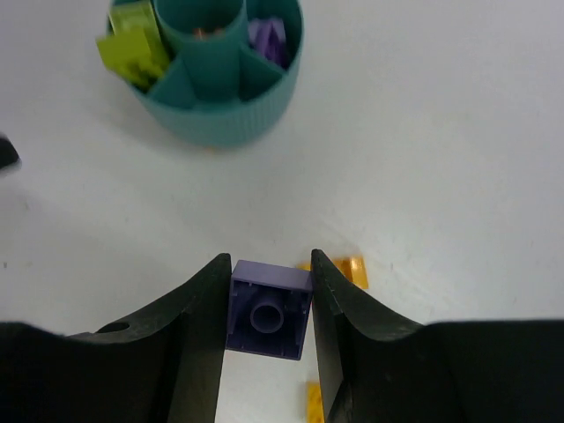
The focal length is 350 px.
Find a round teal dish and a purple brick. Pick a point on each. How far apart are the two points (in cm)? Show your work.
Round teal dish: pixel (220, 96), depth: about 30.8 cm
Purple brick: pixel (269, 295), depth: about 12.7 cm
Difference in the image plane: about 14.3 cm
Depth difference = 30.8 - 12.7 = 18.1 cm
Straight-line distance = sqrt(difference in the image plane^2 + depth difference^2) = sqrt(14.3^2 + 18.1^2) = 23.1 cm
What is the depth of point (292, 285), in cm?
12.3
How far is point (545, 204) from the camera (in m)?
0.349
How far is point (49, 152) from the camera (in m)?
0.333
